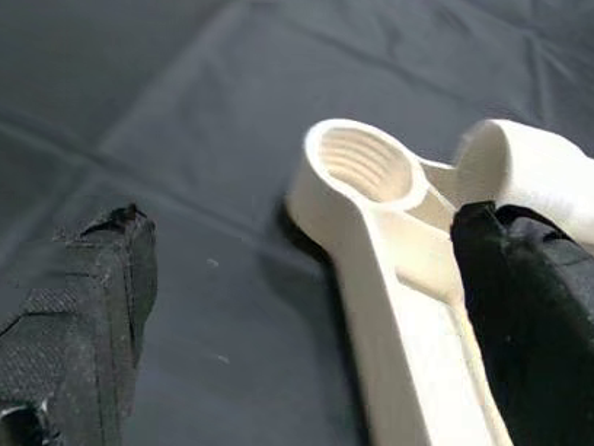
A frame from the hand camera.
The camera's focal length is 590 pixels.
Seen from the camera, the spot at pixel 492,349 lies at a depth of 9 cm.
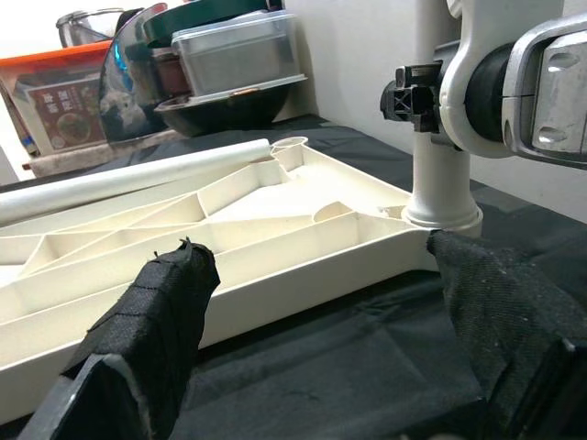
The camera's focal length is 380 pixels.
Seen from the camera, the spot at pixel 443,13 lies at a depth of 20 cm.
